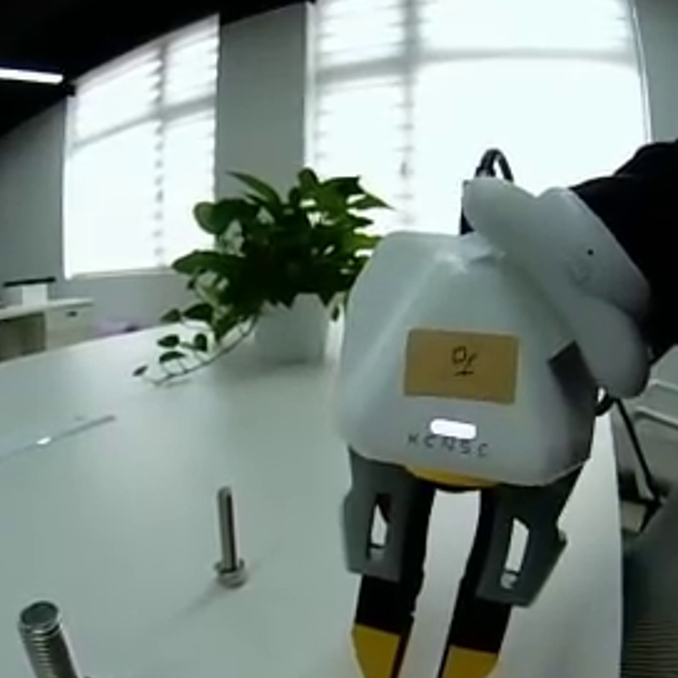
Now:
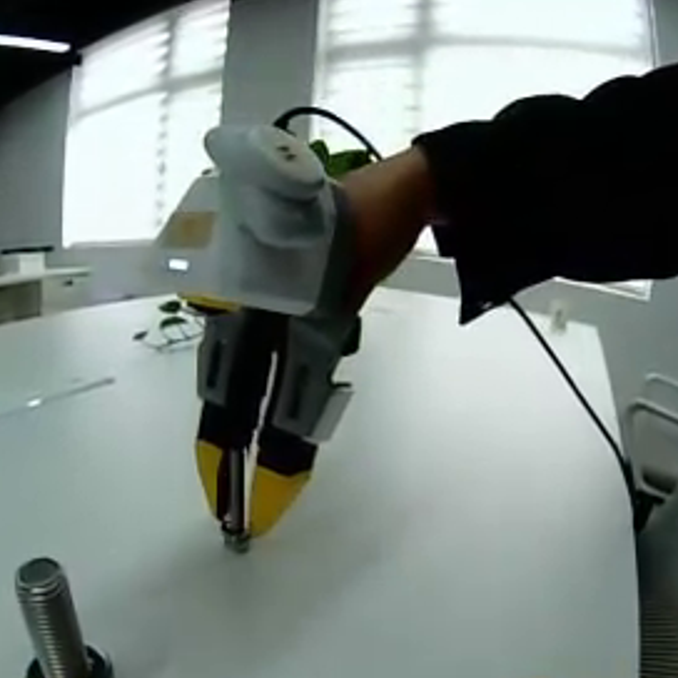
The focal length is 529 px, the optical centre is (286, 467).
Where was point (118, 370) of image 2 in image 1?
[119, 407]
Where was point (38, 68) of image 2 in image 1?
[33, 100]
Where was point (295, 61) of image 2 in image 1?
[286, 83]
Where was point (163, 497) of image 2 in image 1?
[161, 533]
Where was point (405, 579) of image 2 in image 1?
hidden
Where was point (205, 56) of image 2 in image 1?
[197, 82]
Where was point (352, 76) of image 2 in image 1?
[343, 96]
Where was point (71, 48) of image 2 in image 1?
[64, 79]
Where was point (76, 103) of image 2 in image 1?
[72, 134]
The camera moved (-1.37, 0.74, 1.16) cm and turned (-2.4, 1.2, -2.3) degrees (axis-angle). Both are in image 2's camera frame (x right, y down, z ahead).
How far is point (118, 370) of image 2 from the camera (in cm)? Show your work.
Same point in image 1: (119, 407)
Lens distortion: too large to triangulate
Estimated depth ≈ 68.0 cm
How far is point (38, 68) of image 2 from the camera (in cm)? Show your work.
Same point in image 1: (33, 100)
Lens distortion: too large to triangulate
Estimated depth ≈ 379.9 cm
